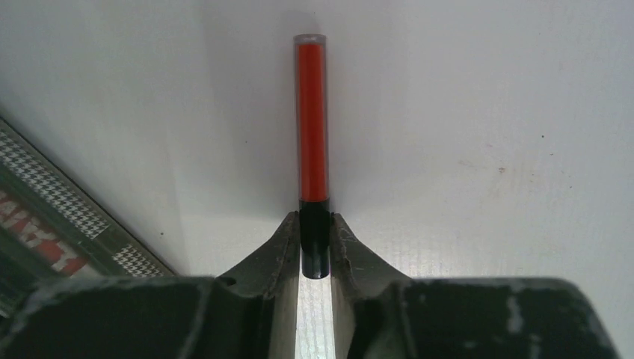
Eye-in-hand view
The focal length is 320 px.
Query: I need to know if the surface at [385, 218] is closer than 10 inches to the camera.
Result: yes
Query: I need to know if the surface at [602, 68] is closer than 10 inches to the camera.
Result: yes
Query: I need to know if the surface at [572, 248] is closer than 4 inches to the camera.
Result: no
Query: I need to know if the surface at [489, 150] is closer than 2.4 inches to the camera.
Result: no
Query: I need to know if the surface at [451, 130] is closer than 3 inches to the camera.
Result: no
